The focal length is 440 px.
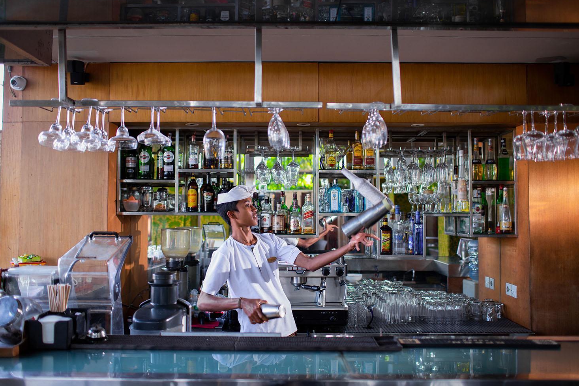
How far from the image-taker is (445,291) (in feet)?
15.5

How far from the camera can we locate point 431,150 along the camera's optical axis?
3.83 meters

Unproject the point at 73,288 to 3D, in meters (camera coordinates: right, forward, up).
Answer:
(-1.40, 2.89, -0.62)

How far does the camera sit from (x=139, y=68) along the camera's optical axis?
3560mm

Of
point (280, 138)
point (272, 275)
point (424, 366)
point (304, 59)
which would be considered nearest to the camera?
point (424, 366)

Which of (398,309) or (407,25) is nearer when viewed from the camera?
(407,25)

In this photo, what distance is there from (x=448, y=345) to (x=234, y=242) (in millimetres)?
1370

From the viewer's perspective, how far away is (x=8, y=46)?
251cm

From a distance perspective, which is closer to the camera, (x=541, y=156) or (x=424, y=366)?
(x=424, y=366)

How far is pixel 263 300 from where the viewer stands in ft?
7.79

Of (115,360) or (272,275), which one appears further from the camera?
(272,275)

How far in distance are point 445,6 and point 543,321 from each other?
260 cm

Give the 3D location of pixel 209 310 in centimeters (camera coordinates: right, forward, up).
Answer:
(-45, 250, -66)

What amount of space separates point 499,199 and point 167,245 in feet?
9.70

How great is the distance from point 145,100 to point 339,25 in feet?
6.39

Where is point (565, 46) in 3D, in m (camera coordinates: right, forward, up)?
(1.98, 3.19, 1.05)

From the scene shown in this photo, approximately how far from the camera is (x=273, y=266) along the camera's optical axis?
2.84 meters

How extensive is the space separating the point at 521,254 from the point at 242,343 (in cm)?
268

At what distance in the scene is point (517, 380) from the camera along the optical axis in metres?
1.62

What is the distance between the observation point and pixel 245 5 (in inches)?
89.9

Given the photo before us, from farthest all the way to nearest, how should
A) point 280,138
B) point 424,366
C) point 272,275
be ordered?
point 272,275 → point 280,138 → point 424,366

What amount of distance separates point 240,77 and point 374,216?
72.6 inches

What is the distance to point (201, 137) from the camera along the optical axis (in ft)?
13.3
